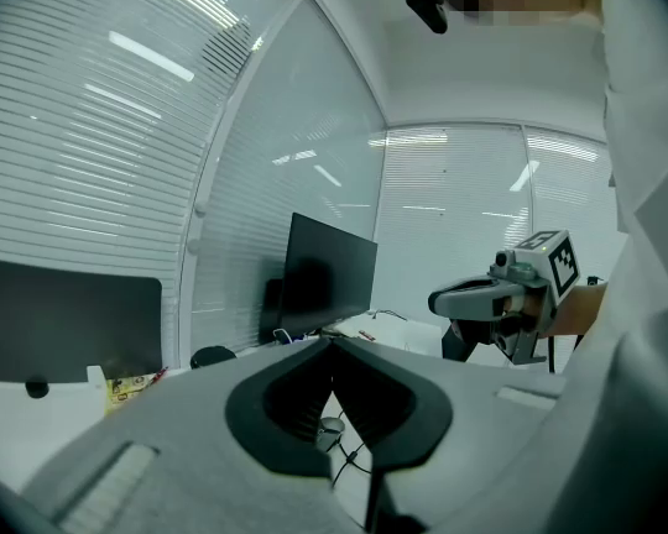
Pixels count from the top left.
1. Is it the spot at (338, 80) or the spot at (270, 322) that's farther from the camera?
spot at (338, 80)
2. Give the depth of the spot at (366, 151) relative to the camera. (in centimetres) Digits only.
117.8
3. Which lies at a shorter distance from the camera: the spot at (175, 120) or the spot at (426, 235)?
spot at (175, 120)
4. Estimate the distance between the camera and the spot at (432, 157). (in centimetres) Digits only.
129.1
5. From where this photo was taken, how far away is the spot at (212, 344), in centimetres? Digits only.
49.3
6. How far is the spot at (426, 235) away from the spot at (175, 120), in centimetres? Digits only.
151.1
7. What distance separates the spot at (432, 157) from the spot at (338, 80), in centimetres? Digits only.
97.4
